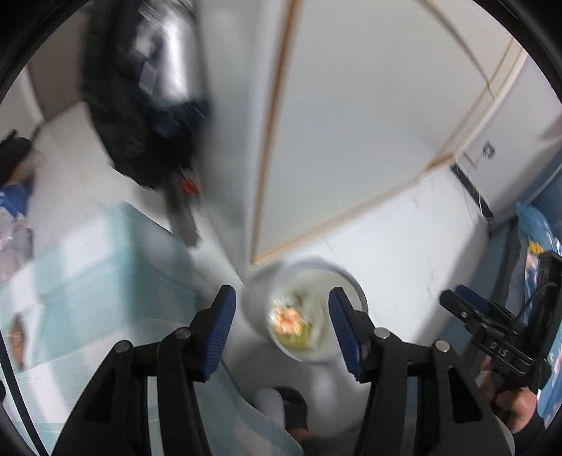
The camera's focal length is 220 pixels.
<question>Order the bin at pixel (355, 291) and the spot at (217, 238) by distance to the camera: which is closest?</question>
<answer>Should be the bin at pixel (355, 291).</answer>
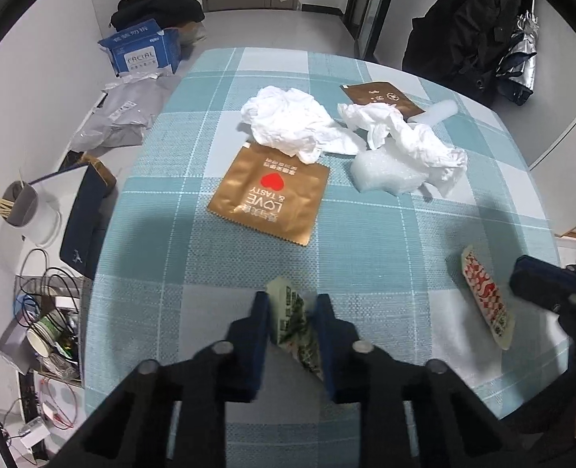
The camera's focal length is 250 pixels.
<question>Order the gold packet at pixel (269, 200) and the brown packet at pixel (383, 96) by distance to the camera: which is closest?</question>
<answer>Should be the gold packet.</answer>
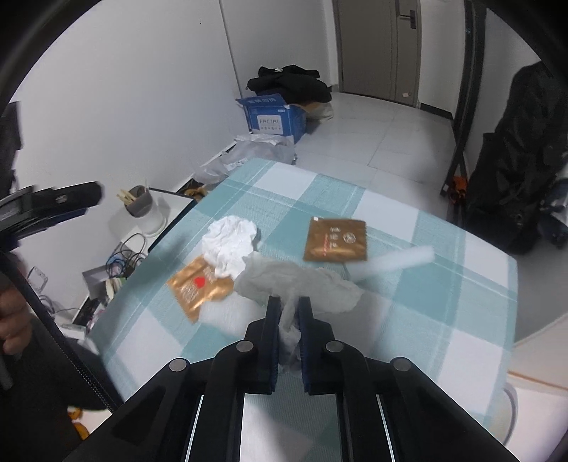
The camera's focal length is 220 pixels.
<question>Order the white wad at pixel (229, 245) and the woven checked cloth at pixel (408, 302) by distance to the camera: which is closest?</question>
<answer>Should be the woven checked cloth.</answer>
